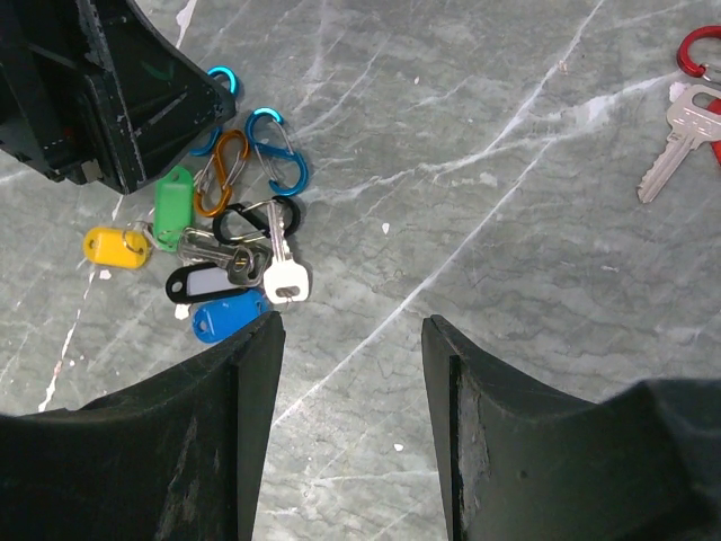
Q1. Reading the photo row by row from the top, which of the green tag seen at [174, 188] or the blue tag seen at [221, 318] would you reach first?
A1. The green tag.

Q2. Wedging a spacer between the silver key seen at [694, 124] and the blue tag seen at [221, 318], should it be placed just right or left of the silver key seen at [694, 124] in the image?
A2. Left.

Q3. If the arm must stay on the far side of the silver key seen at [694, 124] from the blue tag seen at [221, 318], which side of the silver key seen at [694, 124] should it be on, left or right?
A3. Right.

